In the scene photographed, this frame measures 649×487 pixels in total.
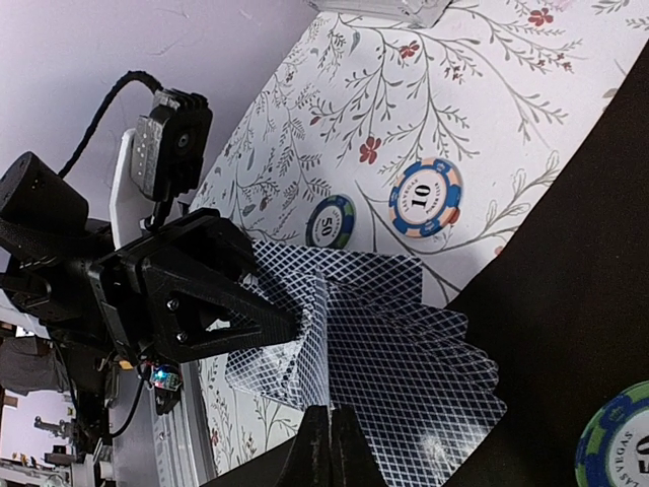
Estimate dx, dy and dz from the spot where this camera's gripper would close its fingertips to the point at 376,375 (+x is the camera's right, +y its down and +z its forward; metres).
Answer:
(0.017, -0.002, 0.029)

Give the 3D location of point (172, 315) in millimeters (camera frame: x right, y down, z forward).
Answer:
(-81, 38, 167)

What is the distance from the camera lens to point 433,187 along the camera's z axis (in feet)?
0.50

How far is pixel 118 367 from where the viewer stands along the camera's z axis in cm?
62.1

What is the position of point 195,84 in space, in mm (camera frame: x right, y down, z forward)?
(-173, -206, 399)

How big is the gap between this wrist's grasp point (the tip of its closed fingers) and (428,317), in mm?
55

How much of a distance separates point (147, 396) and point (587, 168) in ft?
1.72

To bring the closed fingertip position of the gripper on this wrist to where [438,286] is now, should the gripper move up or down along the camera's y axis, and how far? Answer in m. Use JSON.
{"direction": "up", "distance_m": 0.033}

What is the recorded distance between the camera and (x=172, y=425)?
0.32 meters

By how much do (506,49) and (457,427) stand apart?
0.568 feet

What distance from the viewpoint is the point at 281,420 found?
19.2 cm

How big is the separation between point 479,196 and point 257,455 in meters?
0.21

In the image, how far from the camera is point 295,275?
0.533 ft

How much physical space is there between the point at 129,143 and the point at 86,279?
0.12 m

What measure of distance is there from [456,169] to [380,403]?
0.10 metres

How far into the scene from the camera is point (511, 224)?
0.12 m

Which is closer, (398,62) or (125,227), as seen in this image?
(125,227)

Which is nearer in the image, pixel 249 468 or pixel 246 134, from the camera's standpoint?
pixel 249 468

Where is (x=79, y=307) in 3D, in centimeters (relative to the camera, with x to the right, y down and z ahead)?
(-19.9, 5.3, 22.6)

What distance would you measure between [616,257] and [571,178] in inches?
1.33

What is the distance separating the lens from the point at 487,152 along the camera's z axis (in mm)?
139

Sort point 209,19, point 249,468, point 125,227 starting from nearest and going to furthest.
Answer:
point 125,227 < point 249,468 < point 209,19

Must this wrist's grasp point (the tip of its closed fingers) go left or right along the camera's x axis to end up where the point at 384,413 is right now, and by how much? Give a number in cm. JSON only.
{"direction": "right", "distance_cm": 2.0}

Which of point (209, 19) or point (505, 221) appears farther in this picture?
point (209, 19)

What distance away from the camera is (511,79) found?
136 mm

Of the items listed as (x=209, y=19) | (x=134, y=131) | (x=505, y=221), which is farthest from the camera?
(x=209, y=19)

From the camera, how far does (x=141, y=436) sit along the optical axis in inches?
15.84
